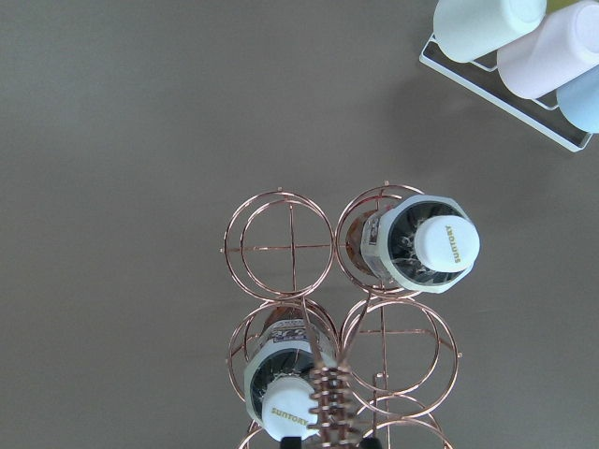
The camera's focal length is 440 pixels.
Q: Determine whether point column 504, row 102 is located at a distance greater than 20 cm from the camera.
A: yes
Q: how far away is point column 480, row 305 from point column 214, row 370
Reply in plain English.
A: As the crow flies, point column 214, row 370 to point column 480, row 305 is 34.1 cm.
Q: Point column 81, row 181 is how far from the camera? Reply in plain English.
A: The estimated depth of point column 81, row 181 from the camera is 55.1 cm.
